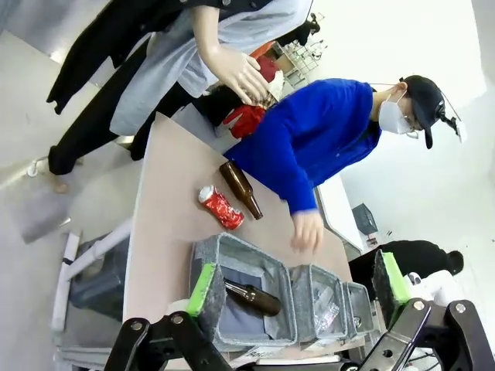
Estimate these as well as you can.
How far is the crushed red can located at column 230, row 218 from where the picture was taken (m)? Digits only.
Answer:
0.683
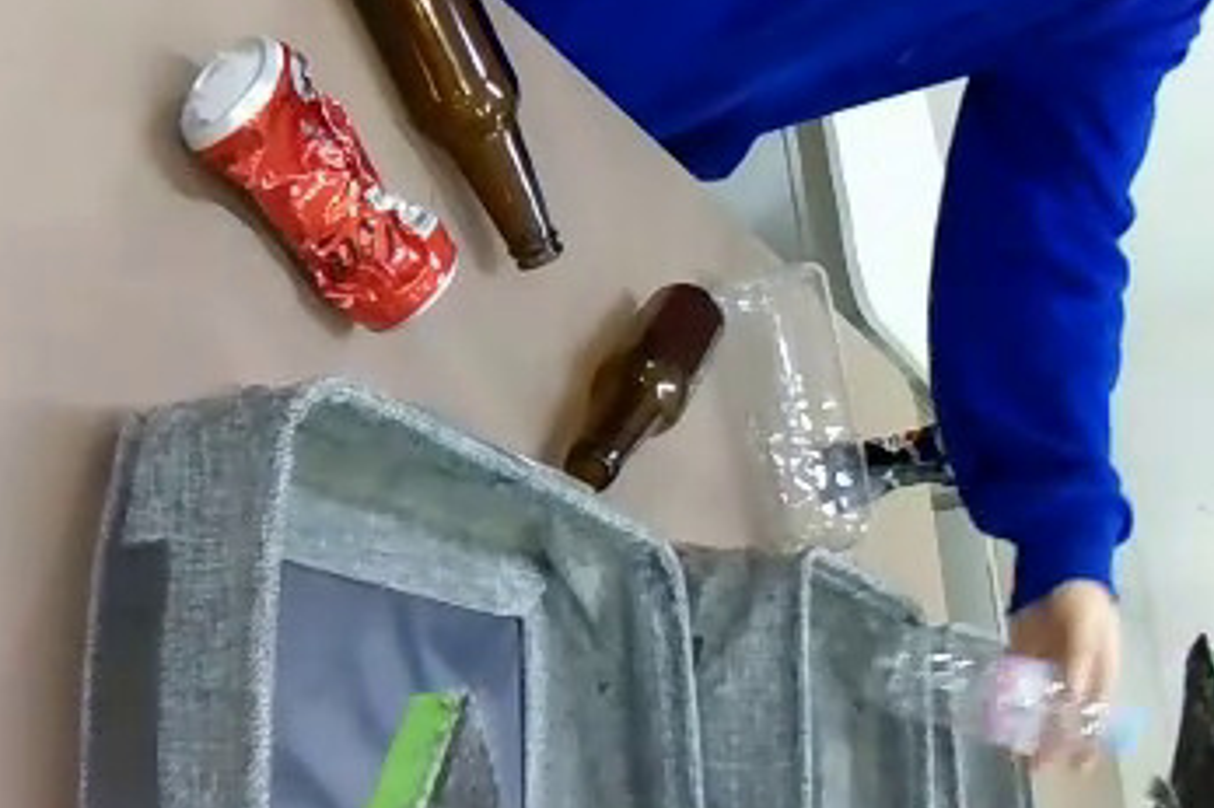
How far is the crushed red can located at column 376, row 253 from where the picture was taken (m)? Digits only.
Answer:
0.488
